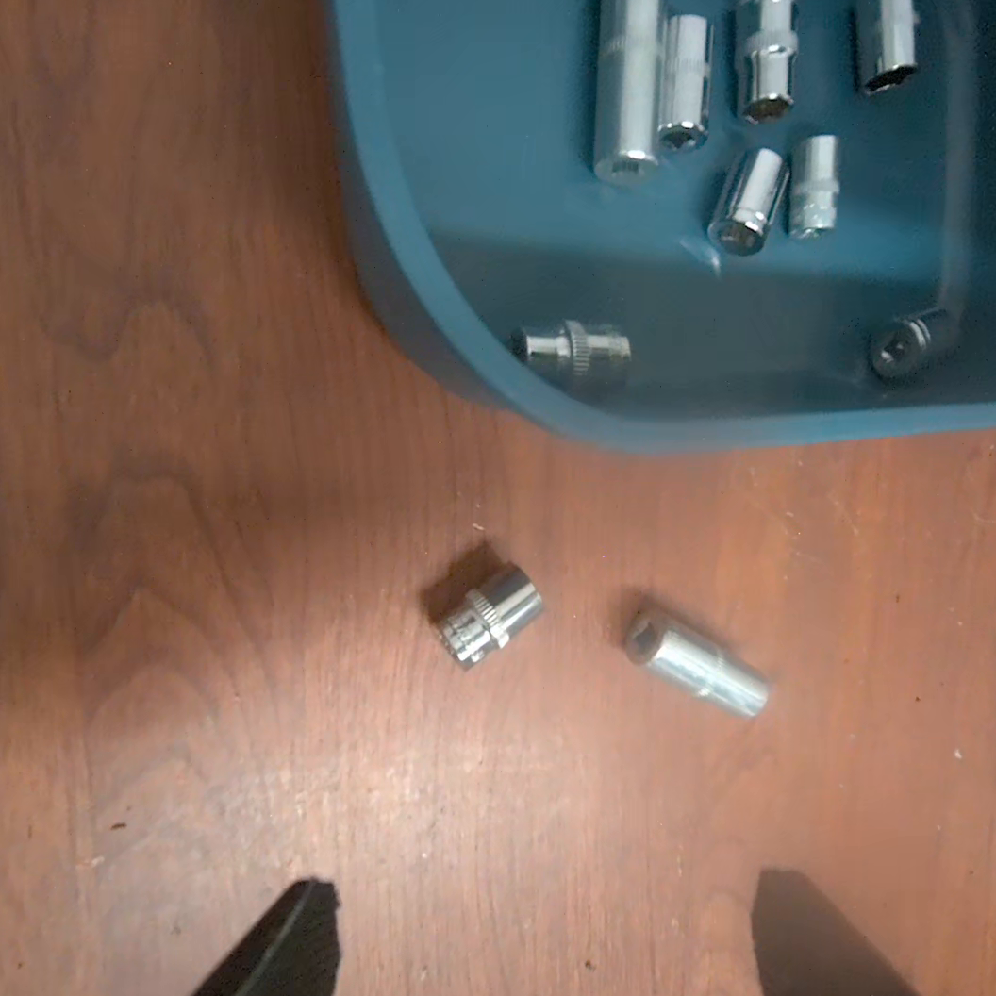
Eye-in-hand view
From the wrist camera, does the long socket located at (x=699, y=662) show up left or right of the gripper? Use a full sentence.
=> Relative to the end effector, the long socket located at (x=699, y=662) falls on the right.
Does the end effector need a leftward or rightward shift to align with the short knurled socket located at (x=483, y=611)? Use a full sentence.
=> In this image, the short knurled socket located at (x=483, y=611) sits on the gripper's left.
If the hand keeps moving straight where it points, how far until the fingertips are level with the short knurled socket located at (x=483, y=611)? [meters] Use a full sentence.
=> Only counting the approach direction, the short knurled socket located at (x=483, y=611) is forward of the fingertip plane by 0.069 m.
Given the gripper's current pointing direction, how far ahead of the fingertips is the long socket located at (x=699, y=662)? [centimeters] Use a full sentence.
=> Only counting the approach direction, the long socket located at (x=699, y=662) is forward of the fingertip plane by 8.8 cm.
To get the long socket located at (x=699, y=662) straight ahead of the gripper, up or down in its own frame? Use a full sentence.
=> For pointing at the long socket located at (x=699, y=662), the required vertical shift in the gripper's own frame is down.
